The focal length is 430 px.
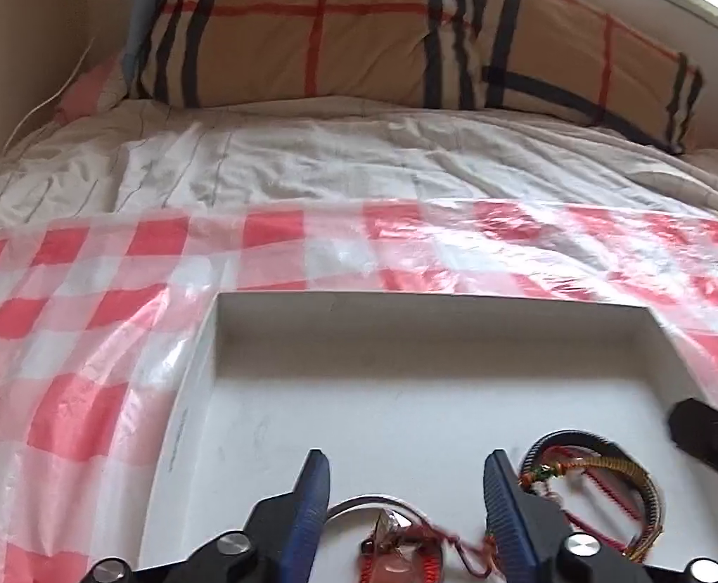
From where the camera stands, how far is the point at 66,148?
22.50 inches

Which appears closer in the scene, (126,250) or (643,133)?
(126,250)

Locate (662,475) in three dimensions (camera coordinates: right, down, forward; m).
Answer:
(0.174, 0.101, 0.187)

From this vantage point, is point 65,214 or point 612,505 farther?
point 65,214

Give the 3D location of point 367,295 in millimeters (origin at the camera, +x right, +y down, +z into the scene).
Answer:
(5, 2, 253)

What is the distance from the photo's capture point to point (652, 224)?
44.0cm

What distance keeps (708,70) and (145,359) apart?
1.314 m

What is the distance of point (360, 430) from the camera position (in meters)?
0.215

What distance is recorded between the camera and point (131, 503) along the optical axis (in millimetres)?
171

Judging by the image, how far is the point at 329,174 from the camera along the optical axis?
0.510 meters

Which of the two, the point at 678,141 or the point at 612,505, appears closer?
the point at 612,505

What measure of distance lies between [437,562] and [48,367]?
258mm

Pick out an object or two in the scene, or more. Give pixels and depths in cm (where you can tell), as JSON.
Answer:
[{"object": "shallow white cardboard tray", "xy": [406, 331], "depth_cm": 26.1}, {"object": "multicoloured braided cord bracelet", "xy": [610, 468]}]

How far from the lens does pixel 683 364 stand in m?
0.215

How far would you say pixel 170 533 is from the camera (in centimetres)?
15.2

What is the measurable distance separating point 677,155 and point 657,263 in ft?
2.078

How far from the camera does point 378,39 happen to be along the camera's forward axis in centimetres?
66.2

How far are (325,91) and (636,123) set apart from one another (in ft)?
2.063
